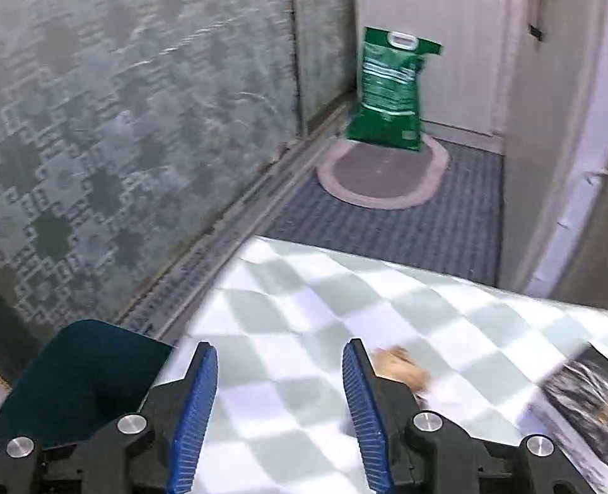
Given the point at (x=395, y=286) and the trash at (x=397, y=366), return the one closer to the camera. trash at (x=397, y=366)
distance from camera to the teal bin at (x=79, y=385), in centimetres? 45.9
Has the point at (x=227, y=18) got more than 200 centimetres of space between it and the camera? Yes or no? no
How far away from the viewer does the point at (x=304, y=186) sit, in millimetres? 1153
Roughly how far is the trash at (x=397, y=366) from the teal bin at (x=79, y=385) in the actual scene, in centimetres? 47.5
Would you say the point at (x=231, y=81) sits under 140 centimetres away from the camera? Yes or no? yes
